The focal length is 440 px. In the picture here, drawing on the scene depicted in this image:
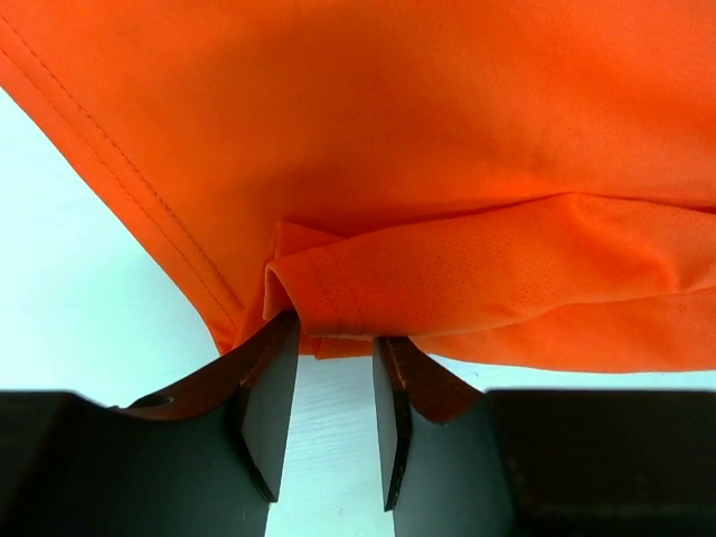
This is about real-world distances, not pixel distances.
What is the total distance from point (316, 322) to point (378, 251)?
0.029 metres

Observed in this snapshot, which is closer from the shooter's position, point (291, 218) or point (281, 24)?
point (281, 24)

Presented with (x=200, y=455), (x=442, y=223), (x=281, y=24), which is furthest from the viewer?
(x=442, y=223)

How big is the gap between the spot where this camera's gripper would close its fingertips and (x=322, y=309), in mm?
22

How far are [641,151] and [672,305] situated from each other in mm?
62

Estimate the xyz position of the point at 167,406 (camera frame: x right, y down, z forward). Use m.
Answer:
(-0.030, 0.022, 0.072)

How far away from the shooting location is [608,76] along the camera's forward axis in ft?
0.387

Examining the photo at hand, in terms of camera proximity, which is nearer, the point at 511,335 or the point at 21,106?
the point at 21,106

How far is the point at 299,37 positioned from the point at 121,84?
0.169 ft

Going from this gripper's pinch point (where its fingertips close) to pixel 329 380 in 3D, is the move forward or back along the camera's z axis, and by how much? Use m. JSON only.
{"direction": "forward", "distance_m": 0.044}

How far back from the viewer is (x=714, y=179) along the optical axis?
131 mm

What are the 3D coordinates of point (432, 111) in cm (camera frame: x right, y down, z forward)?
(2.3, -4.5, 12.3)

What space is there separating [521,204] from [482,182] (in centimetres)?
1.5

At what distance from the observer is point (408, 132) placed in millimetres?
127

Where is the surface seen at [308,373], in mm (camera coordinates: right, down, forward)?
(-18, 43, 191)

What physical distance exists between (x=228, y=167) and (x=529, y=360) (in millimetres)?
126

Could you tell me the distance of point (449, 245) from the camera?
0.132 m

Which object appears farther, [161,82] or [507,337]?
[507,337]

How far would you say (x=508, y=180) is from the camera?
5.30 inches

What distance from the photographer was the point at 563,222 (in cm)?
13.5

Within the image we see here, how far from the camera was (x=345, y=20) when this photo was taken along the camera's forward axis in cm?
11.0

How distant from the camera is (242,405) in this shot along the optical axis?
3.37 inches

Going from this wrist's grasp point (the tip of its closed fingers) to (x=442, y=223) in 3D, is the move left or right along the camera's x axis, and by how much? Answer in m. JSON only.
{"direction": "right", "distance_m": 0.034}

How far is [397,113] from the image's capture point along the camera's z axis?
12.4 cm

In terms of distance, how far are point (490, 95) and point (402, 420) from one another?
0.088 m

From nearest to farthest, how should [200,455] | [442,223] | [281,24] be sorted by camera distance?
[200,455], [281,24], [442,223]

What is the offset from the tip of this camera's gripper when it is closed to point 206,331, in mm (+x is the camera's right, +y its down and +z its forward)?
(-53, 7, 28)
